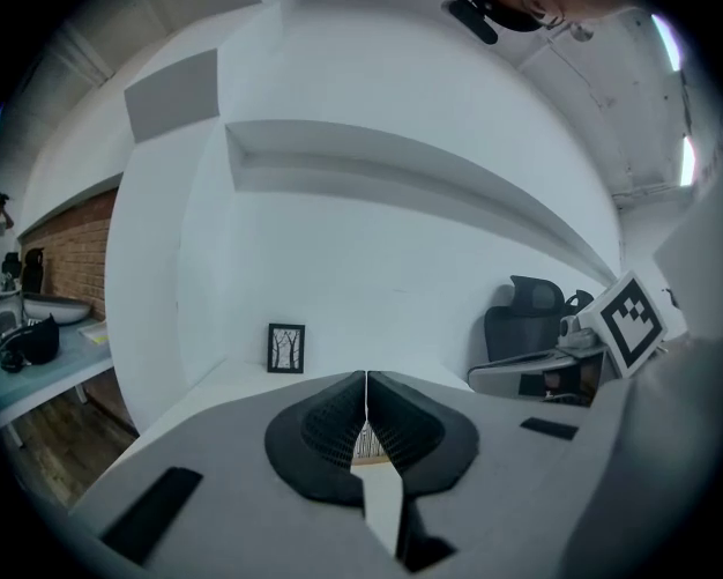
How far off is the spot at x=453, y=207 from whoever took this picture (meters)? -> 0.601m
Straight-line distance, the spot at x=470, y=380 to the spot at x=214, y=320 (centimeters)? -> 62.0cm
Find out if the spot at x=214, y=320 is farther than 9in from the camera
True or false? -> true
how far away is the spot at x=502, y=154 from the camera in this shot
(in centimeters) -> 44.6cm
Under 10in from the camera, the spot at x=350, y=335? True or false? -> false
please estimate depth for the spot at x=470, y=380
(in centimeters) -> 15.3cm
